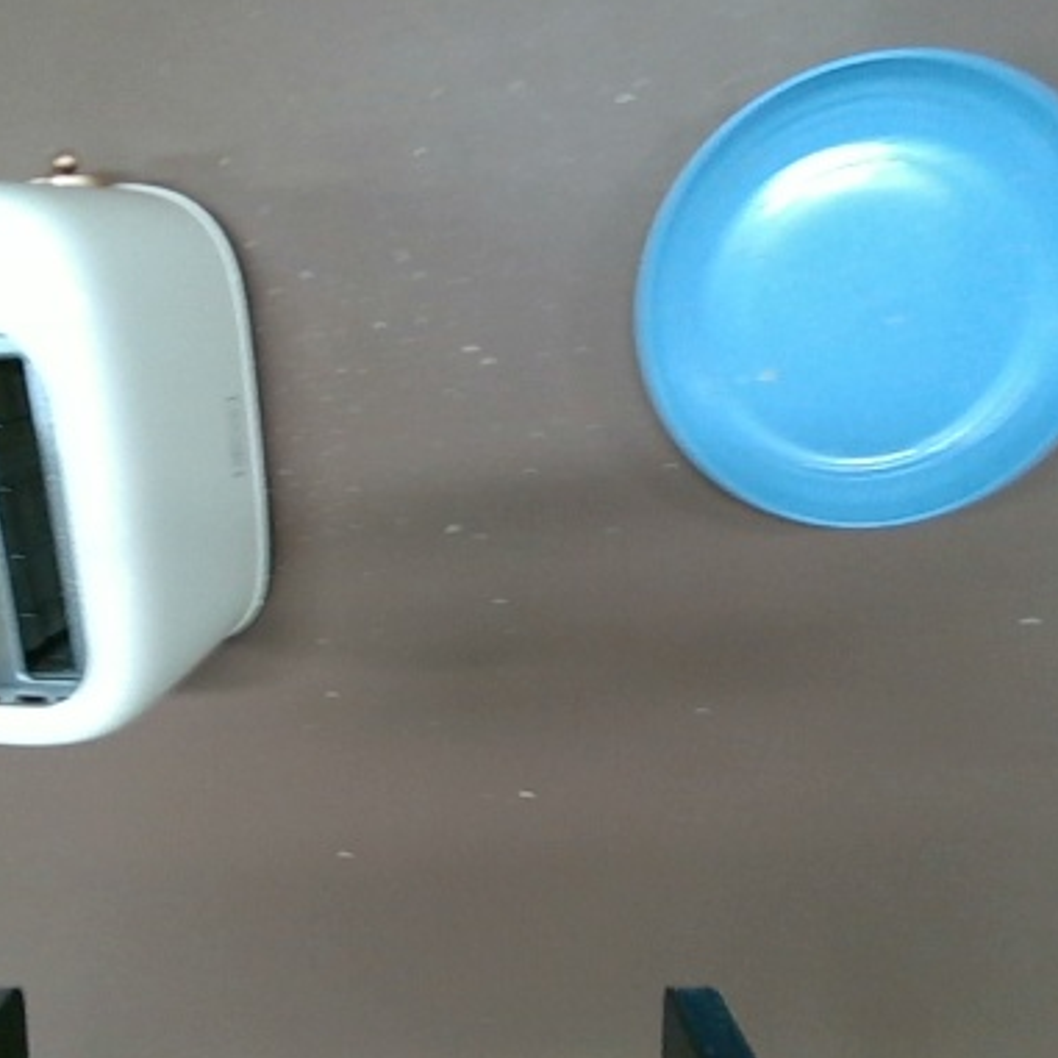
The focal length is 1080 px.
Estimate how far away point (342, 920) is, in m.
0.643
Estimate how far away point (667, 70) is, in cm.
46.8
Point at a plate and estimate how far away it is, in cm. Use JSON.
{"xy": [887, 284], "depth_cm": 47.2}
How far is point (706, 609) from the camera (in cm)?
54.2
